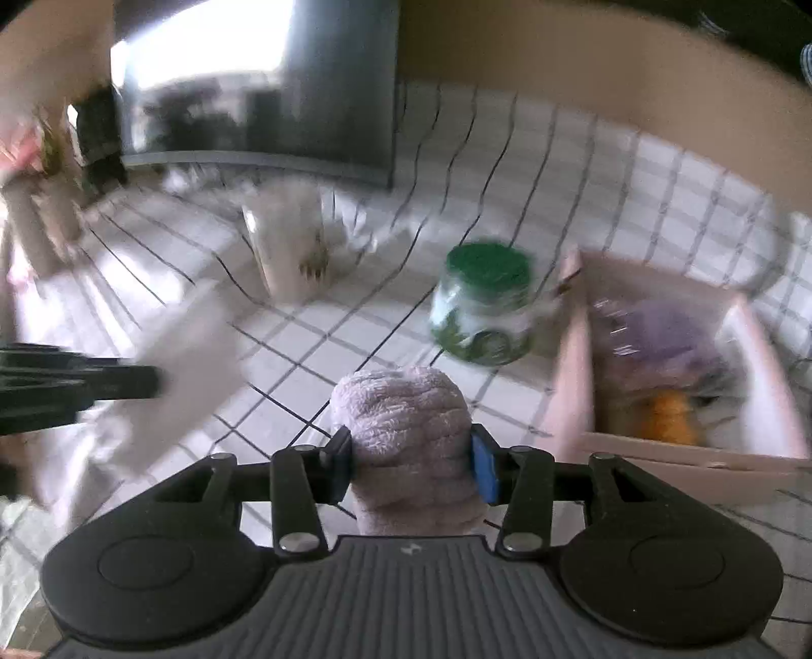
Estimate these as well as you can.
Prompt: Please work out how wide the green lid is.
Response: I'd estimate 6.0 centimetres.

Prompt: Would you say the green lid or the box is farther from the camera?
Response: The green lid is further.

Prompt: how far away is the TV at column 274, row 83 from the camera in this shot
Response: The depth is 33.5 centimetres.

